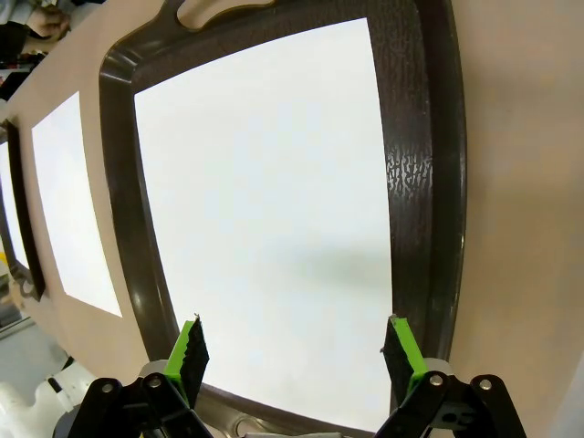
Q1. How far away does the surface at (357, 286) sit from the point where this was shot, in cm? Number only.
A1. 20.7

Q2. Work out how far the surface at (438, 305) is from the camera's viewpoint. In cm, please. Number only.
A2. 17.6

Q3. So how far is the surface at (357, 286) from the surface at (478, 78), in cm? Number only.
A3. 14.5

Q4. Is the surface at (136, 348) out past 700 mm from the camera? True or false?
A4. False

